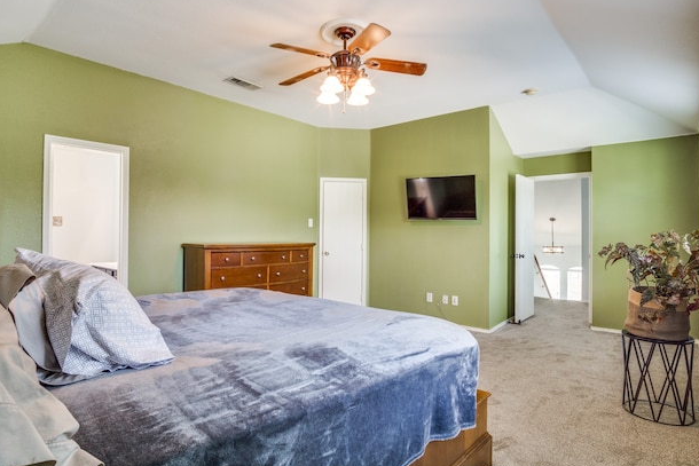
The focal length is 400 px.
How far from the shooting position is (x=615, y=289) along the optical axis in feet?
15.4

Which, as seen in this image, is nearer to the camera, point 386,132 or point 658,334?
point 658,334

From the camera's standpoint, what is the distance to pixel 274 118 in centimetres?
493

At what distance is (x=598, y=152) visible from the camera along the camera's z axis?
482cm

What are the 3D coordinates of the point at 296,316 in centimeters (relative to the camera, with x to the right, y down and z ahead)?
(-26, 41, 198)

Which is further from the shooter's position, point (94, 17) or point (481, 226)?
point (481, 226)

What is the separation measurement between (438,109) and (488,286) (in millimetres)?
2155

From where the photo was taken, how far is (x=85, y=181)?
503 cm

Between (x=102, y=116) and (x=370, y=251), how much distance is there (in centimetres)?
353

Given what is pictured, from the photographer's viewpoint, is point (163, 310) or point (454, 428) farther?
point (163, 310)

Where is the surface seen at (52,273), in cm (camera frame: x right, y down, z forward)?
(-96, 13, 130)

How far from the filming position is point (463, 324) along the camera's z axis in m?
4.86

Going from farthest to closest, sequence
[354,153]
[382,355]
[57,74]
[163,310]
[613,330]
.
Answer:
[354,153] → [613,330] → [57,74] → [163,310] → [382,355]

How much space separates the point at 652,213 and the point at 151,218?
5.28m

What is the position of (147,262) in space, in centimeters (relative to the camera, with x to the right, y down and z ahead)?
(-190, 28, 377)

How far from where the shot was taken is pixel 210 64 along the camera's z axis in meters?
3.47

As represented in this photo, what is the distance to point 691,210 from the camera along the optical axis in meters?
4.28

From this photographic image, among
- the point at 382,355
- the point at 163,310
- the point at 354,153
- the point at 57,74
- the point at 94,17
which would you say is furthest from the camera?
the point at 354,153

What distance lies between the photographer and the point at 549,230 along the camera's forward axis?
9416 mm

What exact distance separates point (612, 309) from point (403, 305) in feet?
7.93

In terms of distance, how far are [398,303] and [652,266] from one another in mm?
3335

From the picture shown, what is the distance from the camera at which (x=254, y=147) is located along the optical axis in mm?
4736

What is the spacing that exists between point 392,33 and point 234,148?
234cm
